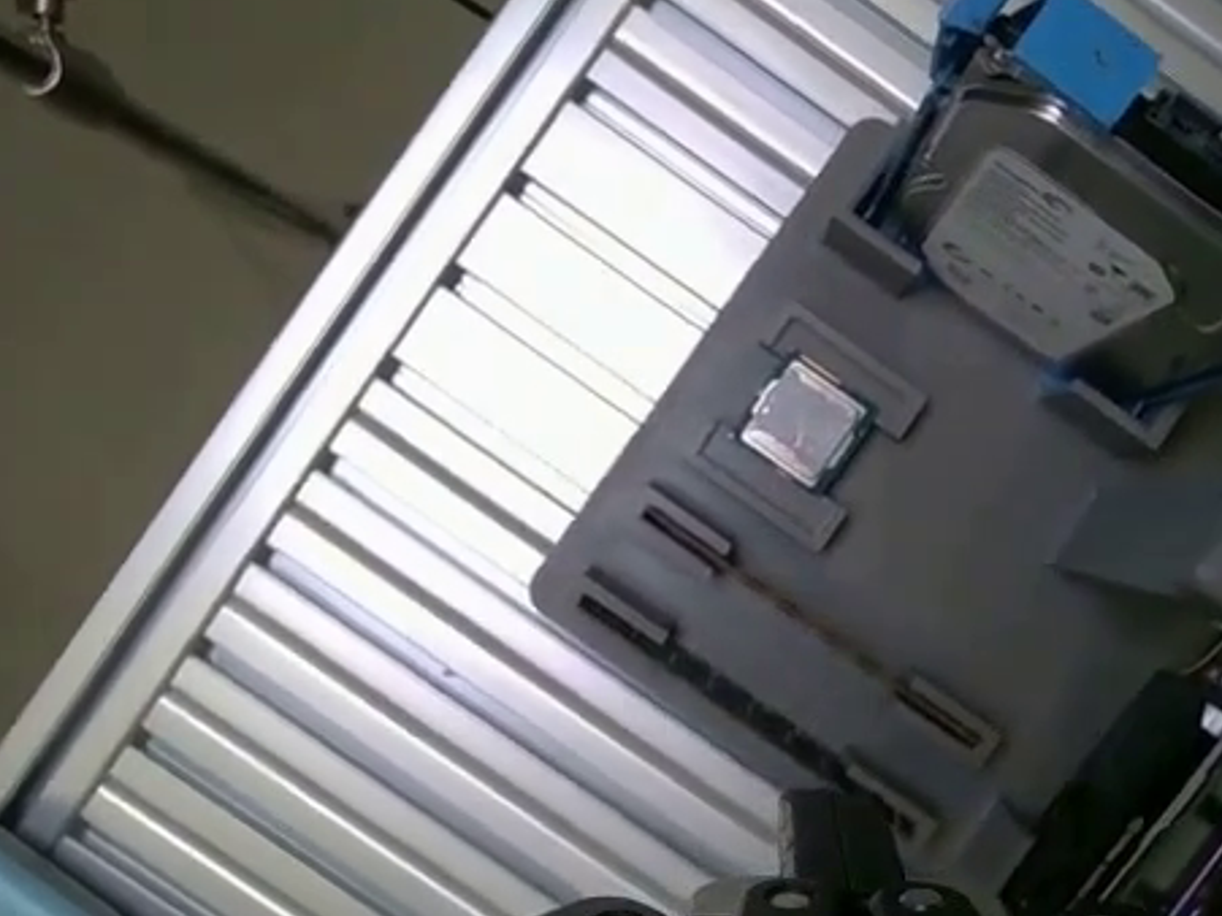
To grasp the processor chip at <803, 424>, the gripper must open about 1.4 inches.
